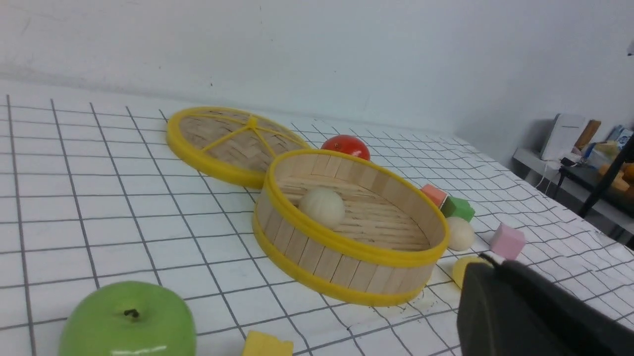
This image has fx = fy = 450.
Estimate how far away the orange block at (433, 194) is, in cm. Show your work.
Physical span ≈ 3.9 cm
Edge pixels: (422, 187), (443, 201)
Span in the image = sqrt((443 - 422)^2 + (201 - 187)^2) = 25 px
Distance from the camera = focal length * physical span / span in the image = 450 * 3.9 / 25 = 70.2 cm
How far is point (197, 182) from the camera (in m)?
0.542
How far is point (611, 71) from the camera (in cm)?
137.7
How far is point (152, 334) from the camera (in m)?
0.259
